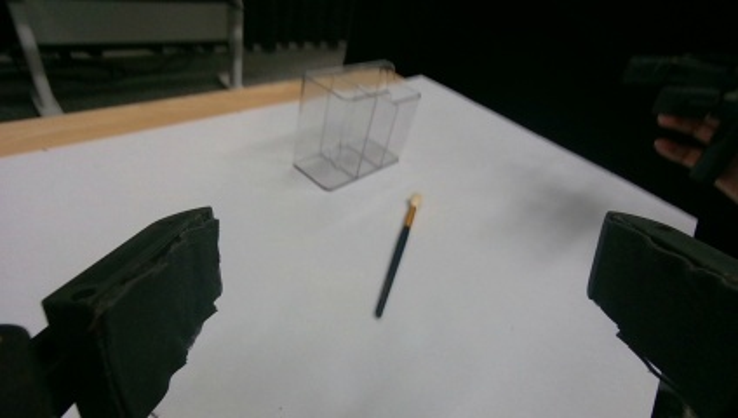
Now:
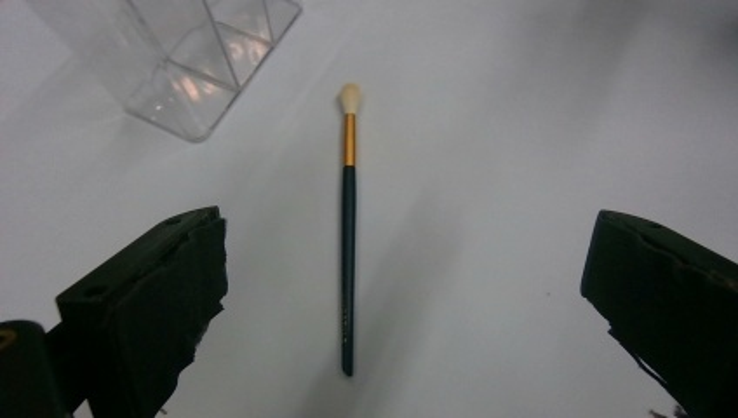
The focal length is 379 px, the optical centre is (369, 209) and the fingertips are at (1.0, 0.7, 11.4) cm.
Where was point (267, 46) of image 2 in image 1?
[375, 166]
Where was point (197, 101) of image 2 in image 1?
[332, 174]
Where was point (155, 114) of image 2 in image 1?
[309, 171]
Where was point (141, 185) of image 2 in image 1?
[287, 199]
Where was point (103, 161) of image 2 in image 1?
[270, 182]
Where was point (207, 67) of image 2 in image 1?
[342, 164]
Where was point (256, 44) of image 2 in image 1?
[369, 164]
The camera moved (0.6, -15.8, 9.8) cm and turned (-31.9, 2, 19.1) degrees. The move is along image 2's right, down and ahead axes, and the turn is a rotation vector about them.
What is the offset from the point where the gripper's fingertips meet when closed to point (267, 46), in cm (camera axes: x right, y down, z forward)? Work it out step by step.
Match in image 1: (375, 166)
Lens distortion: small
With the camera's turn undone = (375, 166) rotated by (31.9, -2, -19.1) degrees = (301, -83)
Shift in y = -83 - 46 = -129 px
Pixels from centre = -83 - 209 = -292 px
Depth = (focal length × move down - pixels from centre × move ahead) / shift = (379 × (-15.8) - (-292) × 9.8) / (-129) = (-5988.2 - (-2861.6)) / (-129) = -3126.6 / (-129) = 24.2 cm
Right of the camera = (x - centre x) × depth / focal length = (267 - 369) × 24.2 / 379 = -6.5 cm
Down from the camera = (y - centre y) × depth / focal length = (46 - 209) × 24.2 / 379 = -10.4 cm
From the fingertips = (right, down, depth) - fingertips = (-6.5, -10.4, 24.2) - (1.0, 0.7, 11.4) = (-7.5, -11.1, 12.8) cm
Between the fingers? no
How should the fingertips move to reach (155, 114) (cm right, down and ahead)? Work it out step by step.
Match in image 1: (309, 171)
Lens distortion: small
With the camera's turn undone = (309, 171) rotated by (31.9, -2, -19.1) degrees = (227, -46)
Shift in y = -46 - 114 = -160 px
Pixels from centre = -46 - 209 = -255 px
Depth = (focal length × move down - pixels from centre × move ahead) / shift = (379 × (-15.8) - (-255) × 9.8) / (-160) = (-5988.2 - (-2499)) / (-160) = -3489.2 / (-160) = 21.8 cm
Right of the camera = (x - centre x) × depth / focal length = (155 - 369) × 21.8 / 379 = -12.3 cm
Down from the camera = (y - centre y) × depth / focal length = (114 - 209) × 21.8 / 379 = -5.5 cm
From the fingertips = (right, down, depth) - fingertips = (-12.3, -5.5, 21.8) - (1.0, 0.7, 11.4) = (-13.3, -6.2, 10.4) cm
Between the fingers? no
